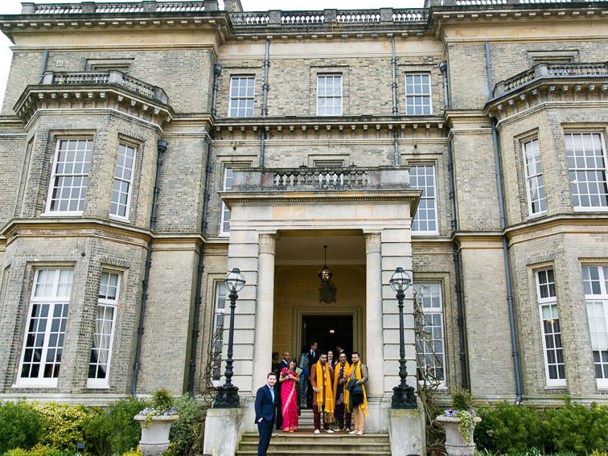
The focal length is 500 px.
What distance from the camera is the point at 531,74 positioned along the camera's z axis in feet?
58.3

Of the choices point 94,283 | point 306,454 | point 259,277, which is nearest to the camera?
point 306,454

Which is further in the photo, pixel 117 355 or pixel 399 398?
pixel 117 355

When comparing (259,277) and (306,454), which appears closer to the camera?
(306,454)

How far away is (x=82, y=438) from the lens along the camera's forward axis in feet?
46.3

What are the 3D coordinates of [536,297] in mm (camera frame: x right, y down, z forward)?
(7704, 2296, 16104)

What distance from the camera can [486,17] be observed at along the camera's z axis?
19774 mm

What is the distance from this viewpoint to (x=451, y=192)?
18869 mm

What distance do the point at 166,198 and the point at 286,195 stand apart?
22.1 feet

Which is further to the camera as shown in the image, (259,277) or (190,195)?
(190,195)

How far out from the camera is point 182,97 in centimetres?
2039

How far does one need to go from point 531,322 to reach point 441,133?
26.6 feet

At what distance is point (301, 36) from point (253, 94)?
3248 mm

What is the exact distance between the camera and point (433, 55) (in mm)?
20929

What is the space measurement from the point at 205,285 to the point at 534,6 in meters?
17.0

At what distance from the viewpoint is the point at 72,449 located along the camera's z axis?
13894 mm

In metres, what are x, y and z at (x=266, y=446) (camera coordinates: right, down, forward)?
(-0.77, 4.57, 10.40)

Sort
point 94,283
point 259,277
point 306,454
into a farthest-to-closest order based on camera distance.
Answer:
point 94,283
point 259,277
point 306,454

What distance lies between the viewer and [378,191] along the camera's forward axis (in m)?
13.9

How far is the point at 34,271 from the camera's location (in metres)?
17.0

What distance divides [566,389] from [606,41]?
13935 millimetres

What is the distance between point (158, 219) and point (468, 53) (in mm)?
13871

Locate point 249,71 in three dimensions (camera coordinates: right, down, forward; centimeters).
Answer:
(-230, -671, 2156)
